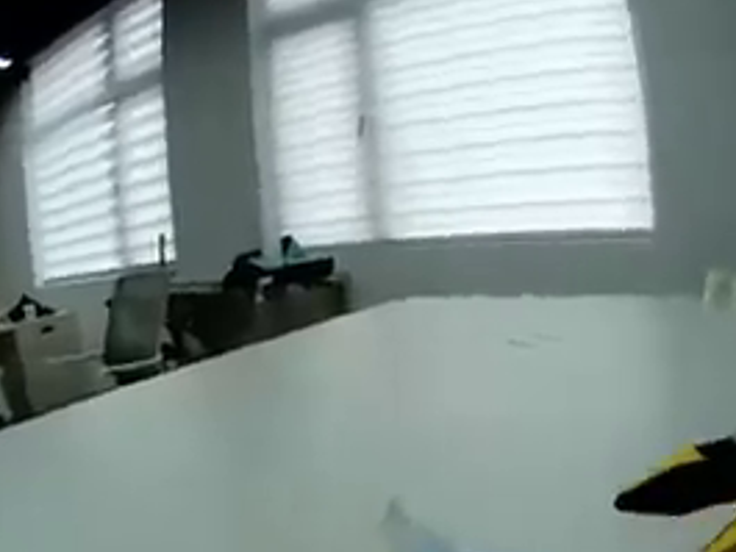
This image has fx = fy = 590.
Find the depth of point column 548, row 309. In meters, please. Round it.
1.4
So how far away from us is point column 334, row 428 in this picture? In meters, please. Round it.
0.7
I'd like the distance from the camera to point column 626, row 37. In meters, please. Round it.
1.8
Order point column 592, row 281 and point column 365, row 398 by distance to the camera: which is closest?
point column 365, row 398
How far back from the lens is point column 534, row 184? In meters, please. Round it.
2.0
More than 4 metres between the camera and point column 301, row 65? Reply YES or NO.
NO
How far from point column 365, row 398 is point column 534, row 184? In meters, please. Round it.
1.5
